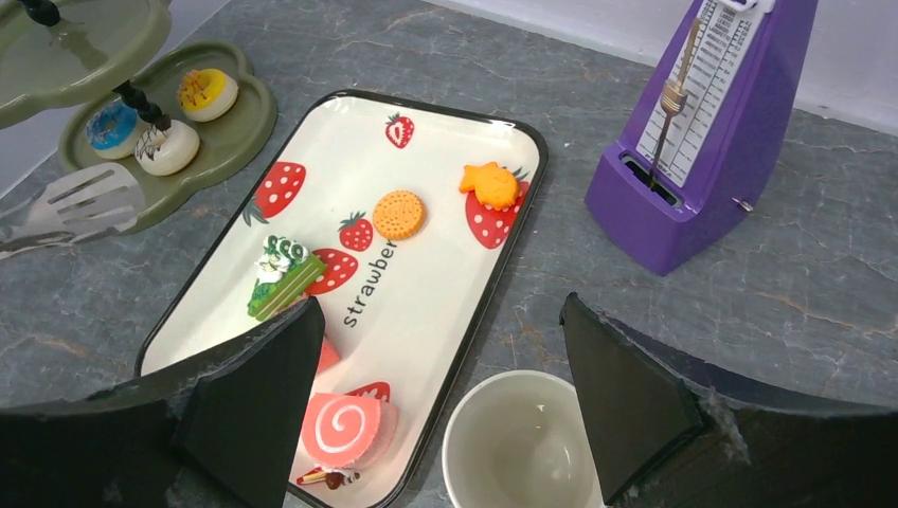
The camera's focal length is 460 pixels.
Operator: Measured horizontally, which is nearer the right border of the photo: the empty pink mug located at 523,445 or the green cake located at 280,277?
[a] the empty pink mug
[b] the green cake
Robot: [a] the empty pink mug
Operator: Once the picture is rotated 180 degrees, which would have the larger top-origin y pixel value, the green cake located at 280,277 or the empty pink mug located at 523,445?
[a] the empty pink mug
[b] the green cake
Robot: [b] the green cake
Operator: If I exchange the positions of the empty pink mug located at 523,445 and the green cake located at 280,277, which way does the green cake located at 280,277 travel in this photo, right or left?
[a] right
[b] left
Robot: [a] right
